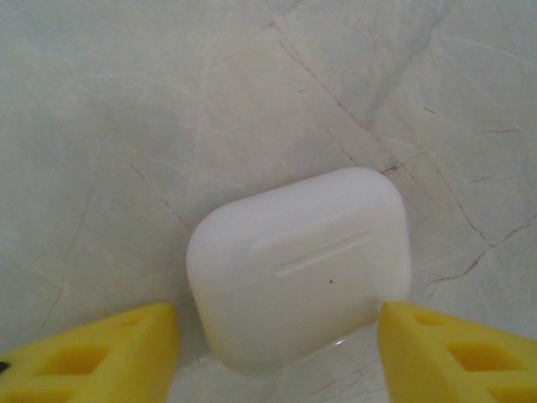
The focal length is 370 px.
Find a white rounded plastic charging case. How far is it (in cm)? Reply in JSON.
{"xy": [294, 266], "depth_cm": 8.4}
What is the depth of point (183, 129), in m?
0.09
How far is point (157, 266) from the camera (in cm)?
9.2
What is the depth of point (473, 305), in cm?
13.9
